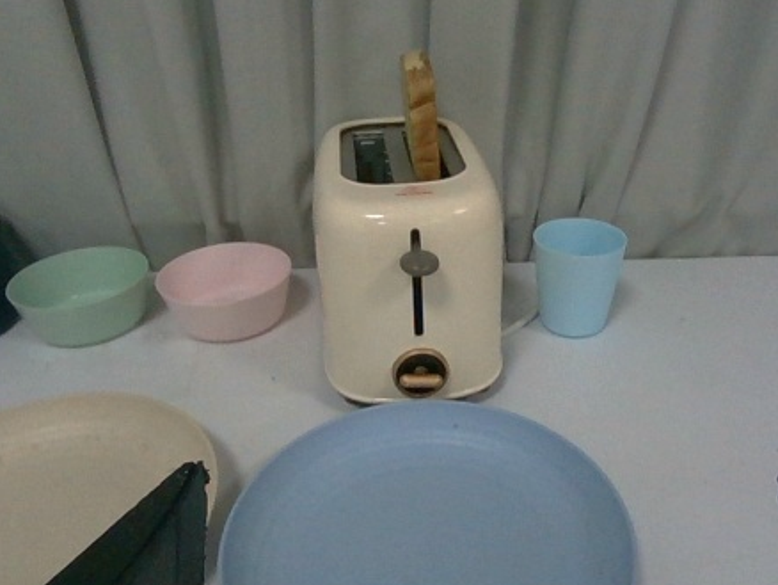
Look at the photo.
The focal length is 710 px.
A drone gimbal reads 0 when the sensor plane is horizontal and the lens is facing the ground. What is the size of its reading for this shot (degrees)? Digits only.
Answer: 60
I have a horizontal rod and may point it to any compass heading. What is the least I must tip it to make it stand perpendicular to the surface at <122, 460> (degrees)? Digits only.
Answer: 85
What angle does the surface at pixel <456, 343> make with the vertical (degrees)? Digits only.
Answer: 6
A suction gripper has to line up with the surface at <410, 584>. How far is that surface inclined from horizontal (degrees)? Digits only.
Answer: 1
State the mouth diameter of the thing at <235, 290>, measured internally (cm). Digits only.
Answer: 10.3
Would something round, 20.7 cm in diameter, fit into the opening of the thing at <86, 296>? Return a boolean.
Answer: False
